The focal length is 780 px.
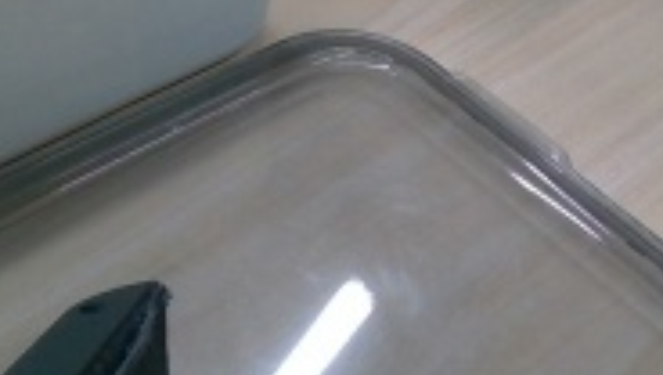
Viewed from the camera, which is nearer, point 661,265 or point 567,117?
point 661,265

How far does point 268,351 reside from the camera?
6.42 inches

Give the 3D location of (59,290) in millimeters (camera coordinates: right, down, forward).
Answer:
(-58, 22, 166)

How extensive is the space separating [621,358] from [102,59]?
13.7 centimetres

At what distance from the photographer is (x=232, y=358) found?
161mm

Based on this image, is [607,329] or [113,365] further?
[607,329]

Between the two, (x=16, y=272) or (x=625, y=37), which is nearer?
(x=16, y=272)

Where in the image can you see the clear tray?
(524, 174)

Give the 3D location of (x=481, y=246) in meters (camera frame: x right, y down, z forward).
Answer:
(0.036, 0.015, 0.190)

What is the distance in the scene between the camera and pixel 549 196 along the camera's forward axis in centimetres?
20.5

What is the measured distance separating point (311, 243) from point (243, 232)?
1.6cm

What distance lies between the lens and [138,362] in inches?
3.39

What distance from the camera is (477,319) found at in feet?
0.58

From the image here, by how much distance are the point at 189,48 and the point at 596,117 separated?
0.12 meters

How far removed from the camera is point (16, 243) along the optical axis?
0.17 metres

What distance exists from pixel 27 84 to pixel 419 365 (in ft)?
0.34

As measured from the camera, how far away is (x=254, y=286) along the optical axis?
17.4 cm

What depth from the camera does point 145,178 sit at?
0.19 meters
